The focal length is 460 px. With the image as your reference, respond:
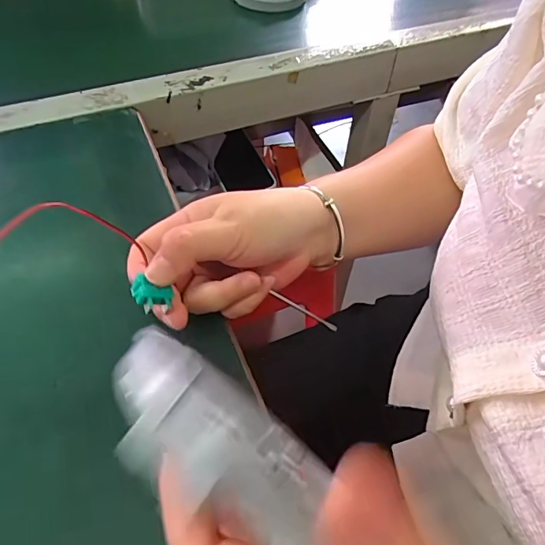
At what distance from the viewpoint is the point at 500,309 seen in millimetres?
245

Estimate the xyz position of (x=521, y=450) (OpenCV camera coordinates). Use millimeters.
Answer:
(118, 83, 222)

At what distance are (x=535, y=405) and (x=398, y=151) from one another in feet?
0.78

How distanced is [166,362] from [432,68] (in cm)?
55.3

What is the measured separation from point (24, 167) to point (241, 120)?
0.23 m

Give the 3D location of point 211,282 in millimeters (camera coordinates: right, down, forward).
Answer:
(-39, 6, 294)

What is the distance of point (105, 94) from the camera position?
0.45m

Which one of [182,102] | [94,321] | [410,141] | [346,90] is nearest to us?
[94,321]

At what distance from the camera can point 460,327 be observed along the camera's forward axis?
262 millimetres

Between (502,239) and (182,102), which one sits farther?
(182,102)

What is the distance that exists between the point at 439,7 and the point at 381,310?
827mm

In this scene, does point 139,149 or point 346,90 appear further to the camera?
point 346,90

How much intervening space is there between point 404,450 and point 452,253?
17.1 cm

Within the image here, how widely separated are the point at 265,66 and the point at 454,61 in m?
0.26

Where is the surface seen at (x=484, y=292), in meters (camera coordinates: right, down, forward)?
(0.117, 0.011, 0.252)

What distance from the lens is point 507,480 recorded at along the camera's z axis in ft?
0.78

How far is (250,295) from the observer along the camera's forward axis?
297 millimetres

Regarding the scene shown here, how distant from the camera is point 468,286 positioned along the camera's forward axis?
0.26 meters

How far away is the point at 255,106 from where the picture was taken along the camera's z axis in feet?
1.64

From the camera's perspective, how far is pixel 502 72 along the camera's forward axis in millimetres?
256

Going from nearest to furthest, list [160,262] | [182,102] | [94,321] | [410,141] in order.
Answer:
[160,262] → [94,321] → [410,141] → [182,102]

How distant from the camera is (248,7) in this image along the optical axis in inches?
22.95

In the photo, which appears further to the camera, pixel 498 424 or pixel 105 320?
pixel 105 320
